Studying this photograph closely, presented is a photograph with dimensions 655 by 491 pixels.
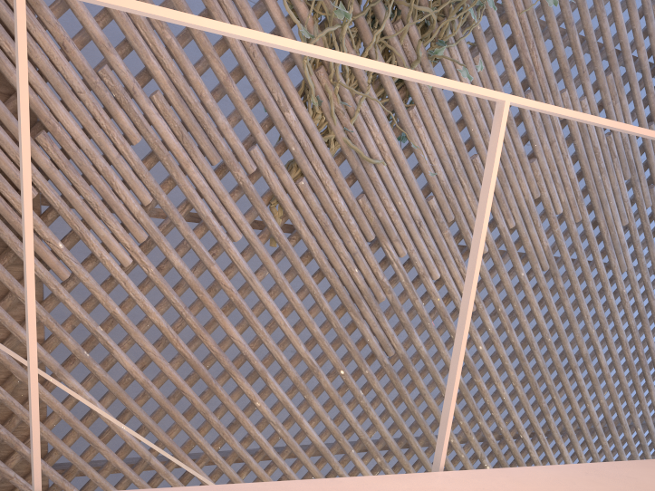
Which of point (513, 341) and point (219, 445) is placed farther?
point (513, 341)

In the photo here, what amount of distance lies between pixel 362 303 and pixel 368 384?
1.10 ft

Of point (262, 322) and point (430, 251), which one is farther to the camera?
point (262, 322)

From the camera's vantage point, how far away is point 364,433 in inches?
110

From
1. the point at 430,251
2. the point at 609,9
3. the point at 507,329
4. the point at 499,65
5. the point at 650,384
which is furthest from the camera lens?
the point at 609,9

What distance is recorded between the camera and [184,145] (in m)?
2.34

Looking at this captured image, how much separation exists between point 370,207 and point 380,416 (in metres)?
0.78

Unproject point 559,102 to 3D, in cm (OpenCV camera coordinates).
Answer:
(86, -49, 318)

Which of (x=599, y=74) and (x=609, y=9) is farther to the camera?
(x=609, y=9)

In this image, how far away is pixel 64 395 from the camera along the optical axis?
362cm

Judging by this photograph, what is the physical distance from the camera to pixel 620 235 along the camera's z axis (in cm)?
351

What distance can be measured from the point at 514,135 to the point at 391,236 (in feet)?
2.09

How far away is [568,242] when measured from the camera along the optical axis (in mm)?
5062

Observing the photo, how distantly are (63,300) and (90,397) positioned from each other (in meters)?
0.28

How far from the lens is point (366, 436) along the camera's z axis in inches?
110

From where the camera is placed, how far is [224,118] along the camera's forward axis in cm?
240

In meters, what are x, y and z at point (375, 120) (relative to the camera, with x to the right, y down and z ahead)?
(0.15, -0.36, 2.71)

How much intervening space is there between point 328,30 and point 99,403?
1.25 metres

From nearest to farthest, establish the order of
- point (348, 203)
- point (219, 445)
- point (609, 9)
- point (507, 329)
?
1. point (219, 445)
2. point (348, 203)
3. point (507, 329)
4. point (609, 9)

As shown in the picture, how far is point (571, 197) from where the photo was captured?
3.29m

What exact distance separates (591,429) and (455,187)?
164cm

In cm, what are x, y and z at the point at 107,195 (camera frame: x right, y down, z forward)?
(-60, -12, 221)

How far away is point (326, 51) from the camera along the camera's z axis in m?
0.93
